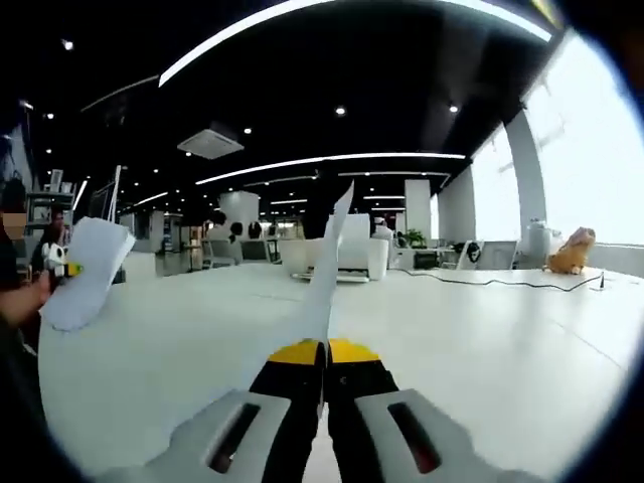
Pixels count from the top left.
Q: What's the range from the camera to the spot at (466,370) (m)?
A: 0.175 m
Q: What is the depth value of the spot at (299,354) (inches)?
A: 3.7 in
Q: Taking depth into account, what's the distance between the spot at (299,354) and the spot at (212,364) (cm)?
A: 18.9 cm
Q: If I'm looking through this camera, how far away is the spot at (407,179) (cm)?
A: 515.9 cm
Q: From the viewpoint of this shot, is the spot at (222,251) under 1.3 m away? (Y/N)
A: N
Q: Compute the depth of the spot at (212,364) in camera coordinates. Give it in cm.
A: 20.3 cm
